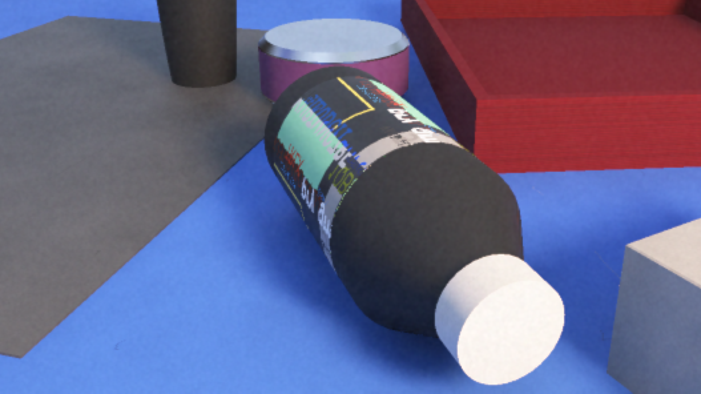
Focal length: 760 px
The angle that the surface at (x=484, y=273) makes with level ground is 18 degrees.
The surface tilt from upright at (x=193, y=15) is 3 degrees.
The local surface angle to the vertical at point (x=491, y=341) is 0 degrees.
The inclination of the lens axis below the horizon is 26 degrees.
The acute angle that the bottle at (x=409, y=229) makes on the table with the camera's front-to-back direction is 19 degrees.
